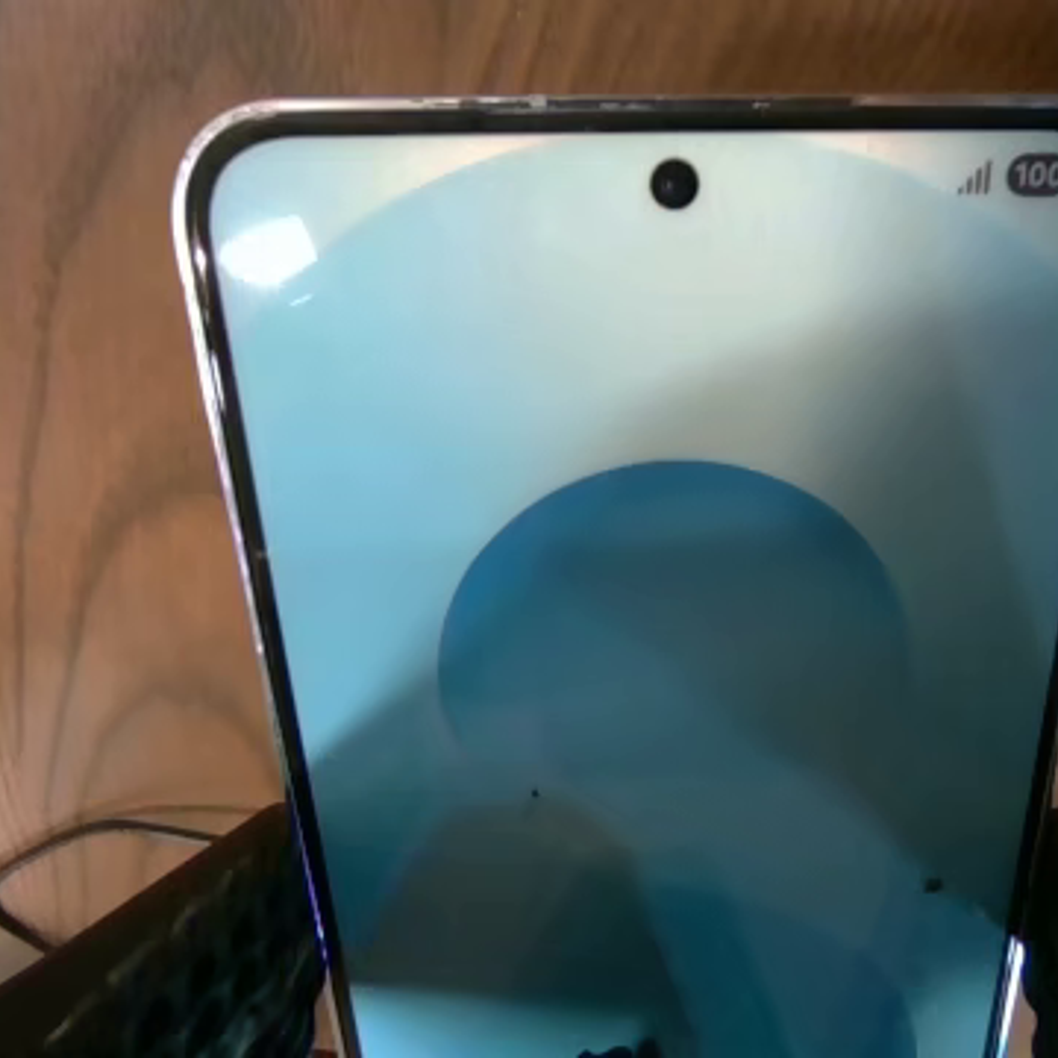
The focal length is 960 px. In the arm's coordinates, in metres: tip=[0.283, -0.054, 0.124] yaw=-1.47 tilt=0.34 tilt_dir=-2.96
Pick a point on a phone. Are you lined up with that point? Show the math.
Phone: at (665, 362)
Going straight down, the gripper lands at: (653, 869)
Gap right in the image ≈ 0.001 m
Gap up in the image ≈ 0.049 m
Image right, in the arm's axes = (cos(yaw), sin(yaw)) = (cos(-1.47), sin(-1.47)) = (0.101, -0.995)
Image up, in the arm's axes = (-sin(yaw), cos(yaw)) = (0.995, 0.101)
Move = gap right × image right + gap up × image up = 0.001 × (0.101, -0.995) + 0.049 × (0.995, 0.101) = (0.049, 0.004) m
Goal = tip + move = (0.283, -0.054) + (0.049, 0.004) = (0.332, -0.050) m
Length of the move = √(0.049² + 0.004²) = 0.049 m
Lined up (within 0.02 m)? 0.049 ≥ 0.02, so no
